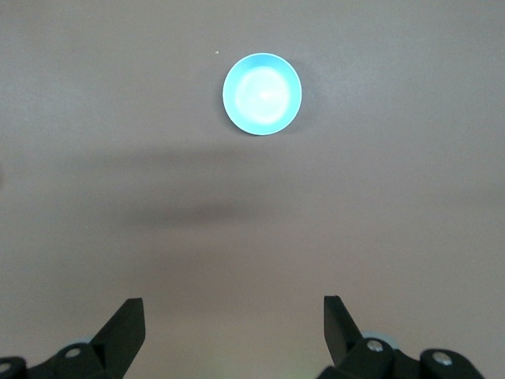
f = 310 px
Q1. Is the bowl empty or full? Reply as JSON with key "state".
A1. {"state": "empty"}

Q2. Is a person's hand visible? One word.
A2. No

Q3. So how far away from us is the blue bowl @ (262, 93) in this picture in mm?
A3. 493

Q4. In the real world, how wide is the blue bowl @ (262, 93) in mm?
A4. 126

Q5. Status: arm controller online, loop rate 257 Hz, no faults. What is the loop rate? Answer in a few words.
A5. 257 Hz

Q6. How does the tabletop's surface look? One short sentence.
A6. It is plain and greyish, with a soft sheen and blurry darker smudges.

